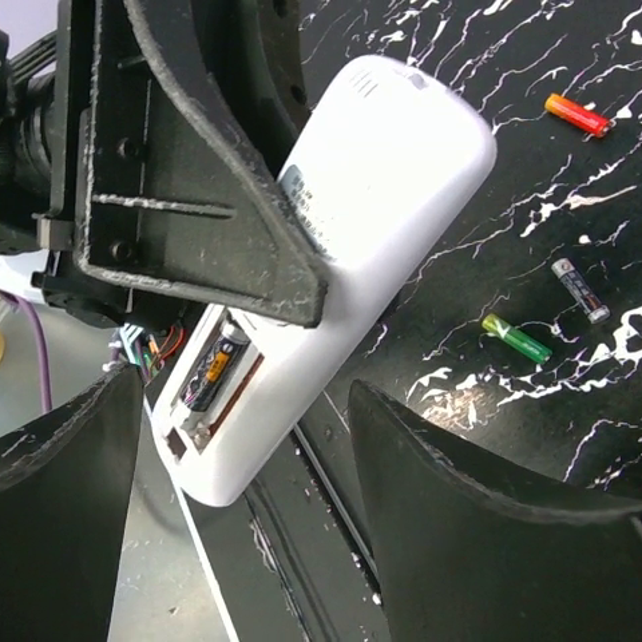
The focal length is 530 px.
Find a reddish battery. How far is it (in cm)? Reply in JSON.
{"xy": [567, 110], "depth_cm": 33.0}
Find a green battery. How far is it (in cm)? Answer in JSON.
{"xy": [496, 327], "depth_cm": 32.6}
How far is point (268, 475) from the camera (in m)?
0.416
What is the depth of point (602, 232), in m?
0.310
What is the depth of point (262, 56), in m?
0.164
